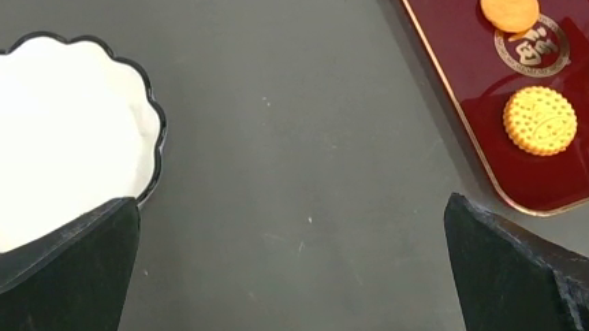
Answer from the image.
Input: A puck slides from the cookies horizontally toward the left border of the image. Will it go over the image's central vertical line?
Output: yes
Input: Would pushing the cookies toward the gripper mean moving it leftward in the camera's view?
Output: yes
